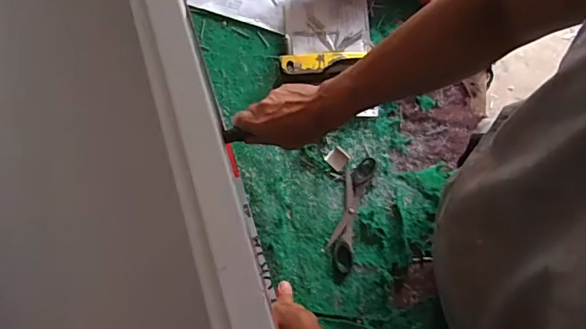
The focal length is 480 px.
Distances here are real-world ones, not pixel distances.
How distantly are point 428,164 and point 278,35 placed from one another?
0.322 metres

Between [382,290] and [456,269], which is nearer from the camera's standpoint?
[456,269]

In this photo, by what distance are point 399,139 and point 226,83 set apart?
0.946 ft

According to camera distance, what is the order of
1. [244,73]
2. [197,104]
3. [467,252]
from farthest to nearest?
[244,73] → [197,104] → [467,252]

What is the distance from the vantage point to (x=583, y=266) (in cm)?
24.1

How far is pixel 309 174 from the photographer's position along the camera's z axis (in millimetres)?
727

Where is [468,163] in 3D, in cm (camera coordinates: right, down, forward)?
(16.8, -0.1, 46.3)

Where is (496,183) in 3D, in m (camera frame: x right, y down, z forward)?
(0.149, 0.014, 0.356)

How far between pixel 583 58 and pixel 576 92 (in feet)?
0.061

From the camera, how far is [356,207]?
71.2cm

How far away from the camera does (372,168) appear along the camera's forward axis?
73.4 cm

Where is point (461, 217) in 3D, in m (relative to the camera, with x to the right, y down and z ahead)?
(0.147, 0.047, 0.423)

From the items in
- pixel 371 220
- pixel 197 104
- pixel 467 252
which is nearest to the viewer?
pixel 467 252

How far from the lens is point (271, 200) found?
0.717 meters

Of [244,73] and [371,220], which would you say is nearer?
[371,220]

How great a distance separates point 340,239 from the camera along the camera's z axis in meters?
0.691

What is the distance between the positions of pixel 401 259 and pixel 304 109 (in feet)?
0.836

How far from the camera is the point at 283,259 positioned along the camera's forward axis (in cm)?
69.3

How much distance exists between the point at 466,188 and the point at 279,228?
0.347 meters

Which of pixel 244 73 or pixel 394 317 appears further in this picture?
pixel 244 73

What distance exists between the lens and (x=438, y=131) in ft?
2.488

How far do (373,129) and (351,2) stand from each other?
24.0cm

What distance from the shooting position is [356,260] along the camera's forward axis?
2.255ft
